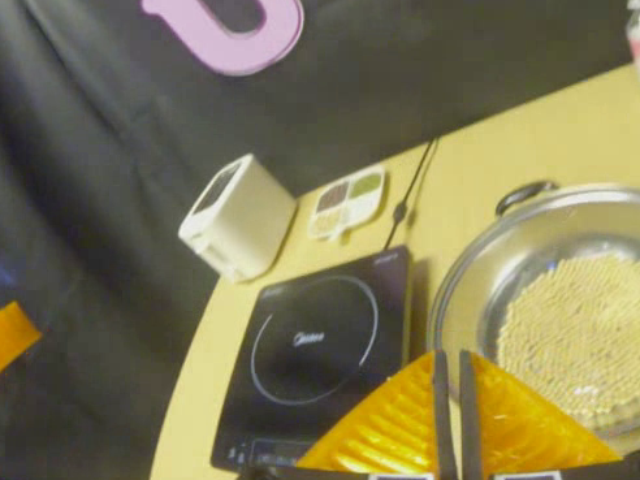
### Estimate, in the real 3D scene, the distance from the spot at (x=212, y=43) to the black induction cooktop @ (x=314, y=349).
I'd say 23.5 inches.

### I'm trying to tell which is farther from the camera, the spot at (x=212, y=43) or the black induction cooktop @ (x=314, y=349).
The spot at (x=212, y=43) is the more distant one.

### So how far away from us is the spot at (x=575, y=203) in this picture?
Maybe 14.6 inches.

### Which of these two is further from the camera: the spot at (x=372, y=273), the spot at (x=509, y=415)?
My answer is the spot at (x=372, y=273).

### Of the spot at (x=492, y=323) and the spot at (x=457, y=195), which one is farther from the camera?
The farther one is the spot at (x=457, y=195).

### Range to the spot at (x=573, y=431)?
About 3.3 inches.

